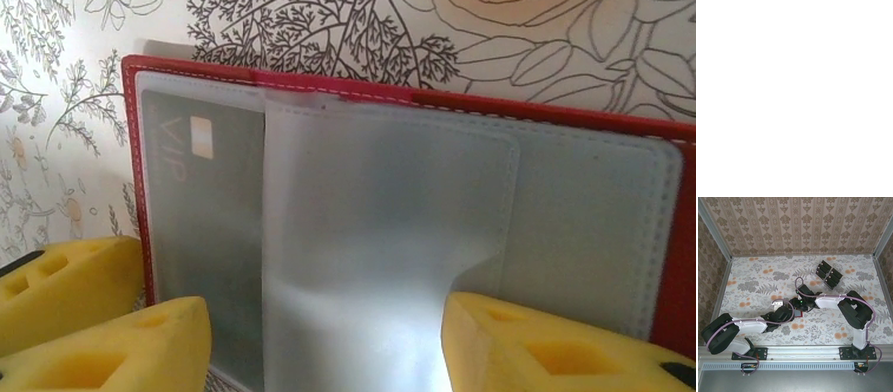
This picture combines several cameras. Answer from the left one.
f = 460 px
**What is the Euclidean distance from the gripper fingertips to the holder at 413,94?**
4.8 centimetres

